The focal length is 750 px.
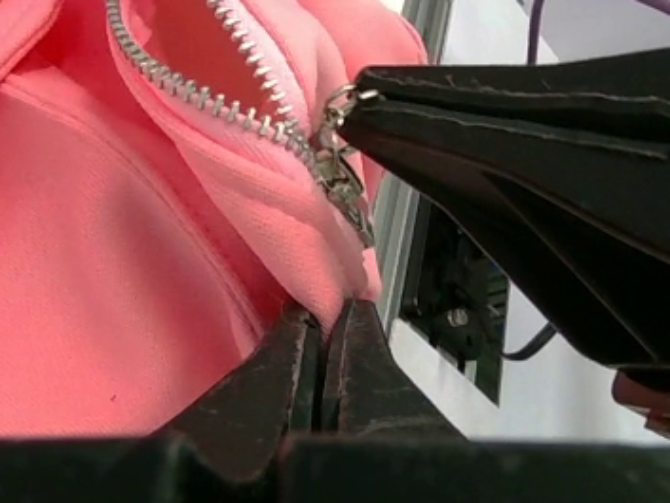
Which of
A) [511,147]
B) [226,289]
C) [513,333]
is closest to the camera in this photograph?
[511,147]

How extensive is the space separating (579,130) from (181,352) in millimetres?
95

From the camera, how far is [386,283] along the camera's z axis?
1.399ft

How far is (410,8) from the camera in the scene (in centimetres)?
55.6

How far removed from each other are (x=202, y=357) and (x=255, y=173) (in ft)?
0.149

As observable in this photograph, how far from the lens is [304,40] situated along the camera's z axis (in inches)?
6.27

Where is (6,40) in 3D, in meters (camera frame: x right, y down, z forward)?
(-0.075, -0.048, 0.170)

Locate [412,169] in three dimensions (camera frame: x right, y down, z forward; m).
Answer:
(0.016, -0.017, 0.152)

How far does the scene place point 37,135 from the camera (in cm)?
17.3

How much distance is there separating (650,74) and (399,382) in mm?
65

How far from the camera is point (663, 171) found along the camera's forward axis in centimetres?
11.1

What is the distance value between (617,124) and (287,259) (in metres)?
0.062

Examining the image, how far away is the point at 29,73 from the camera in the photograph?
17.7cm

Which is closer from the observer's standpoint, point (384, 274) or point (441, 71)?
point (441, 71)

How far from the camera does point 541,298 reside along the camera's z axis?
0.524ft

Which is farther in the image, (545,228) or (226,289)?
(226,289)

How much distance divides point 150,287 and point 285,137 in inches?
1.98

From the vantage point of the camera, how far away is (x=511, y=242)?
0.157 metres

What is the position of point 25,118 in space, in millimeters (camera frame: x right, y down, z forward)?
(-71, -31, 173)

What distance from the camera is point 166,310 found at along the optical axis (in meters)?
0.167

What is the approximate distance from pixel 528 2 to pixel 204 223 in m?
0.617

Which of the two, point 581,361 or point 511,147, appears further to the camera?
point 581,361

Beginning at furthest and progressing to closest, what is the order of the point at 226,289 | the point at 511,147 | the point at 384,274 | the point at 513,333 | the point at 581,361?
the point at 581,361
the point at 513,333
the point at 384,274
the point at 226,289
the point at 511,147
